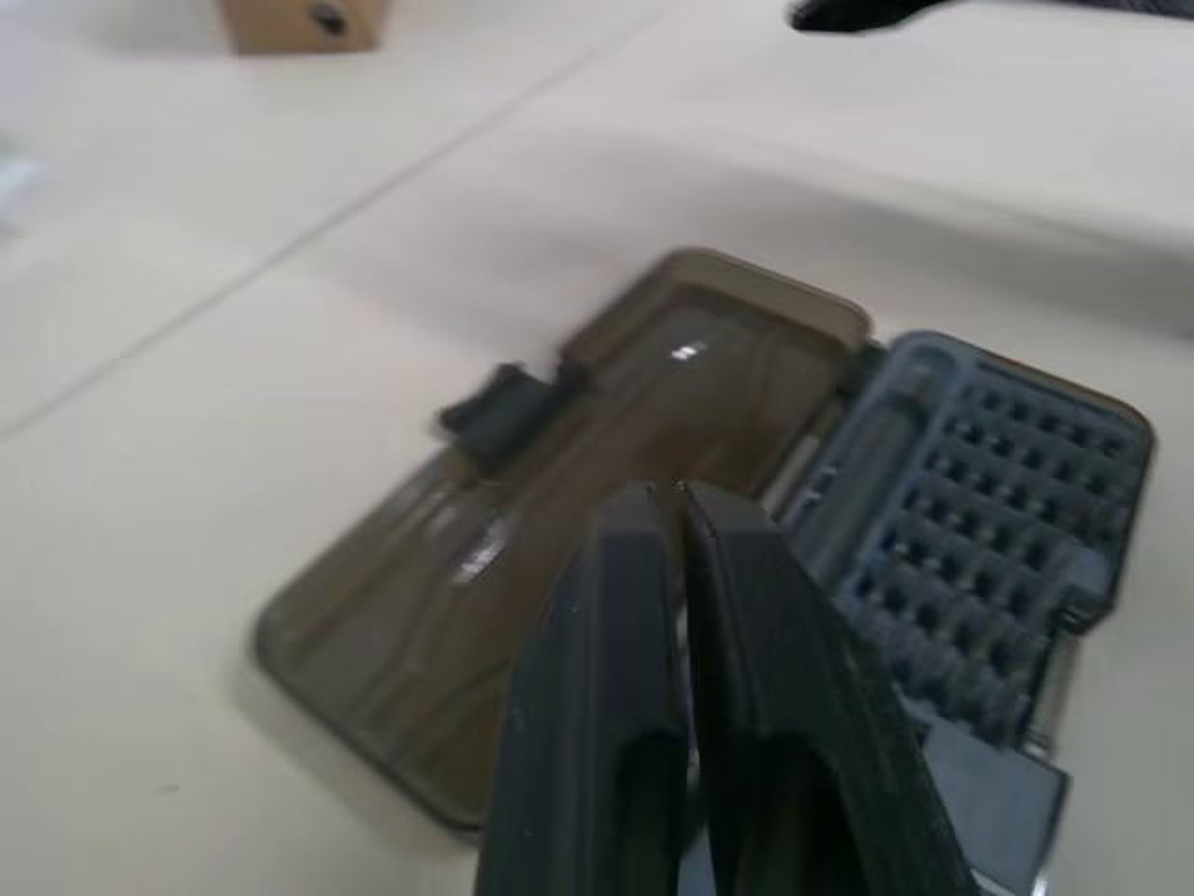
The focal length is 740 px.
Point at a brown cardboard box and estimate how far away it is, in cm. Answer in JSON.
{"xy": [267, 27], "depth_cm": 42.4}
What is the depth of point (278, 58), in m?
0.435
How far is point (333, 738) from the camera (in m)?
0.168
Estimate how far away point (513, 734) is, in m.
0.061
